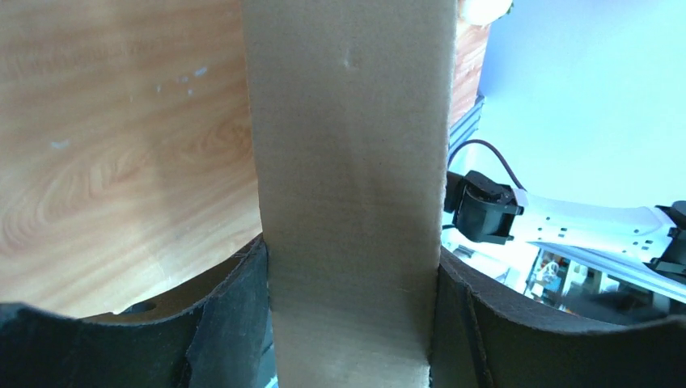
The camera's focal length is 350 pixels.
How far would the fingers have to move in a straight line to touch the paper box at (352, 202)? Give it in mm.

45 millimeters

